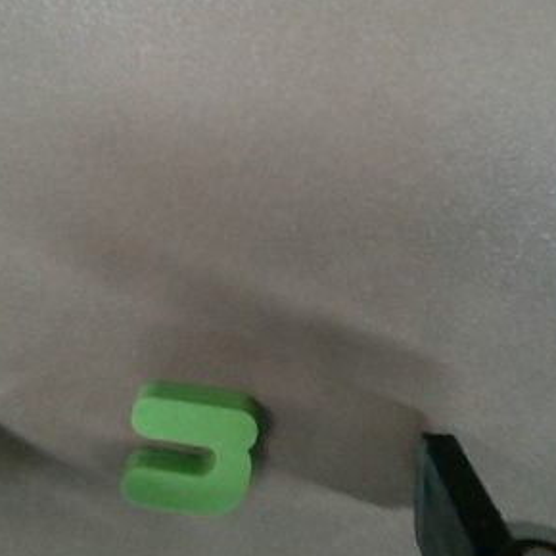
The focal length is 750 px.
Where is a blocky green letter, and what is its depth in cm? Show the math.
Position in the image: (225, 428)
Opposite edges: (182, 513), (201, 388)
Apparent size = √((201 − 182)² + (513 − 388)²) = 126 px
Physical size ≈ 2.4 cm
Depth = focal length × physical size ÷ apparent size = 750 × 2.4 ÷ 126 = 14.3 cm
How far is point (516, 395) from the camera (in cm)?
14.7
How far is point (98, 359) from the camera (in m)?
0.146
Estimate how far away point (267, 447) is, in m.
0.149
